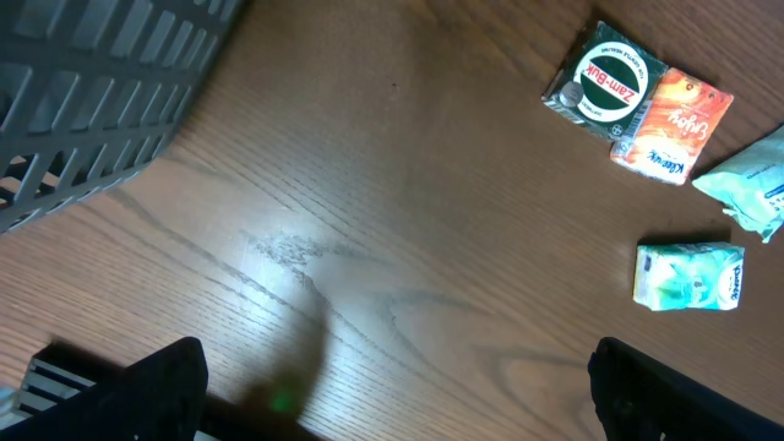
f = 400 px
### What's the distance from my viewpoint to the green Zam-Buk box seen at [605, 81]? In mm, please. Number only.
288

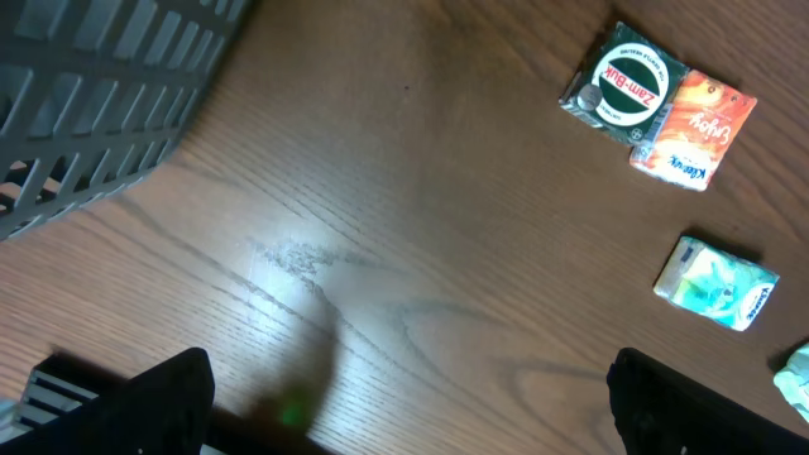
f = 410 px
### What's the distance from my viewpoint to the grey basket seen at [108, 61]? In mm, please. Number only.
163

